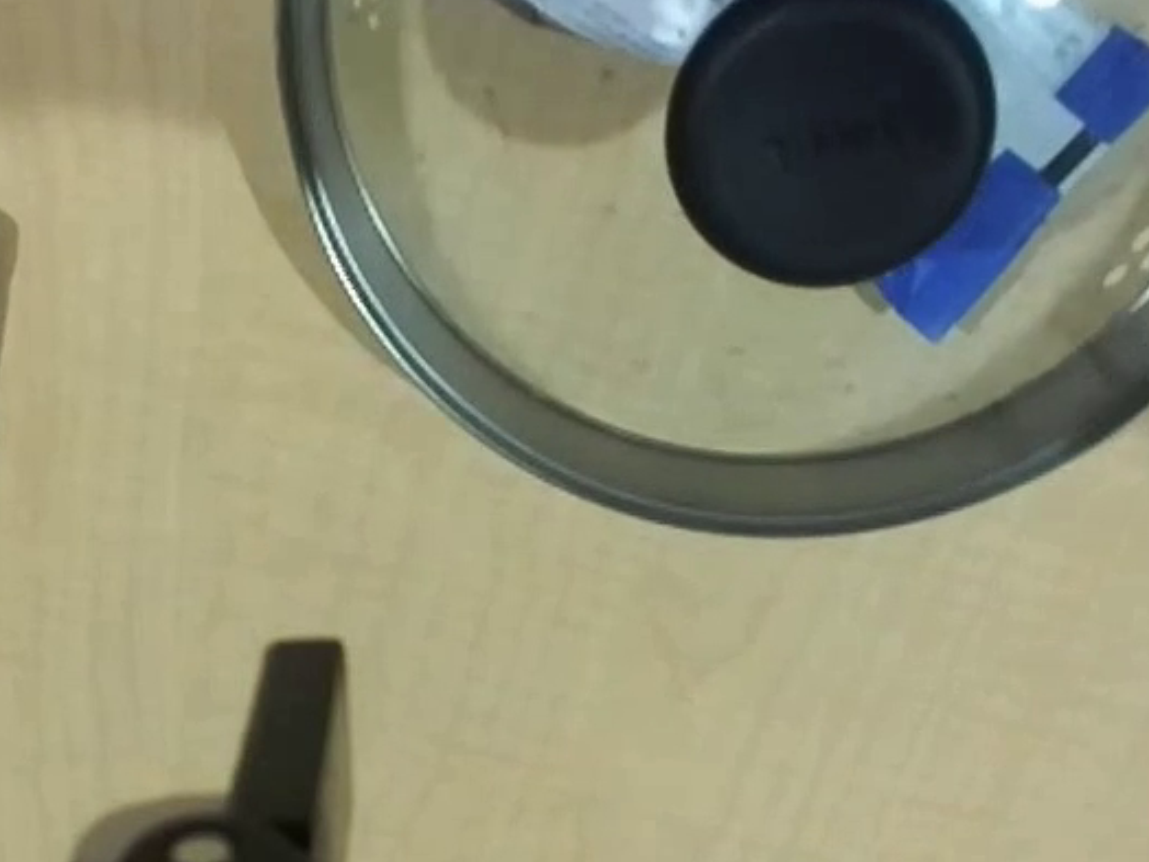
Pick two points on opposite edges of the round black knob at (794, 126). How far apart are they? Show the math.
Actual size ≈ 5.3 cm
Edges: (667, 126), (994, 126)
Size in the image = 994 - 667 = 327 px
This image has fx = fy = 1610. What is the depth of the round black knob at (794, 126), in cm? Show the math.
Depth = focal length · actual size / size in the image = 1610 · 5.3 / 327 = 26.1 cm
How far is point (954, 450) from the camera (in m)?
0.36
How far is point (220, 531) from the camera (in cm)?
40.4
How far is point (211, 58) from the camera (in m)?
0.35
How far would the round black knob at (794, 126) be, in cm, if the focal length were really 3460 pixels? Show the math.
Depth = focal length · actual size / size in the image = 3460 · 5.3 / 327 = 56.1 cm
